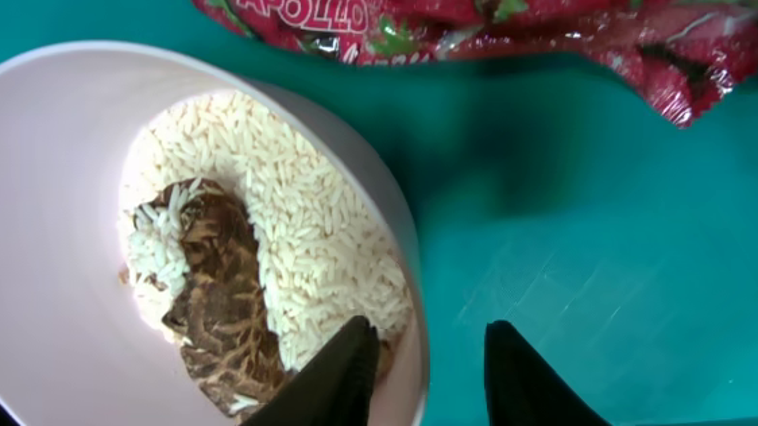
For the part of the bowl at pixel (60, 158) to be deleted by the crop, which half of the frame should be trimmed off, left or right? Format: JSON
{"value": "left"}
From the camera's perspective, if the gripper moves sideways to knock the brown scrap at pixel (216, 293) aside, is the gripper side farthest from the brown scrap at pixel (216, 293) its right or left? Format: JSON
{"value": "right"}
